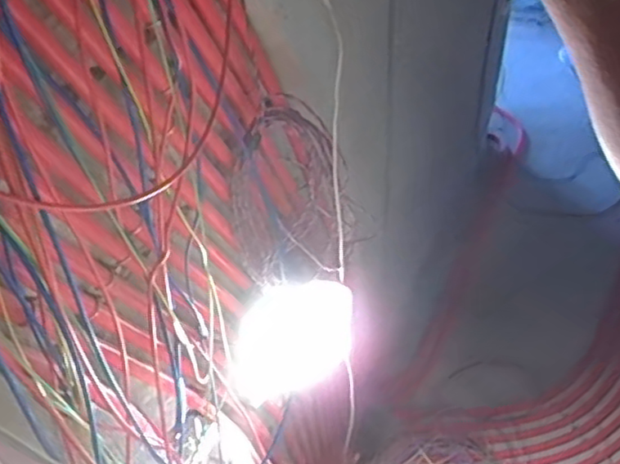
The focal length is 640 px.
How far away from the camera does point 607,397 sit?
1.903m

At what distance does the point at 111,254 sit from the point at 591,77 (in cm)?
50.6

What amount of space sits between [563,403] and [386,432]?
0.564m

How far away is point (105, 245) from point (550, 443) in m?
1.578

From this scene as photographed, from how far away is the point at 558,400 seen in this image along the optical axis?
190.8 cm

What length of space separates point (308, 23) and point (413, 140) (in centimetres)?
125.8

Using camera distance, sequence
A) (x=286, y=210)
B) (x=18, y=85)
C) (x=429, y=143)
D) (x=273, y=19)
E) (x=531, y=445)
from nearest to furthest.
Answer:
1. (x=18, y=85)
2. (x=273, y=19)
3. (x=286, y=210)
4. (x=531, y=445)
5. (x=429, y=143)

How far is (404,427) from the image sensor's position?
5.736 ft

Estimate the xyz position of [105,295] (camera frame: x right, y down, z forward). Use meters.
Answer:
(-0.201, 0.062, 0.632)

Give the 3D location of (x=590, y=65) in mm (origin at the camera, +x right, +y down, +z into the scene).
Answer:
(98, -58, 225)

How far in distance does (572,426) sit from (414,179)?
88.5 centimetres

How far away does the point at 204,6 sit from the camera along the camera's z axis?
0.664 meters

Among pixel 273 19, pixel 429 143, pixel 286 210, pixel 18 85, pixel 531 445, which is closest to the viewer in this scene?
pixel 18 85

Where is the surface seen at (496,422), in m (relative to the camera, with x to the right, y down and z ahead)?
(0.528, 0.540, 1.814)

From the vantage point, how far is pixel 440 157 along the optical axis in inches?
81.00

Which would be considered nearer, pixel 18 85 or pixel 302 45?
pixel 18 85

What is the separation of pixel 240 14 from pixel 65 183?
283 mm

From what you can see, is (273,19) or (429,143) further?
(429,143)

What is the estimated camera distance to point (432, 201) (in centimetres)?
217.4

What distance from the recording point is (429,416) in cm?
180.4

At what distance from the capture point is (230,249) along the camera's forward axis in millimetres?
844

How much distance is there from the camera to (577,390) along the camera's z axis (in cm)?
192.3

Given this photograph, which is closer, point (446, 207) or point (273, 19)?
point (273, 19)
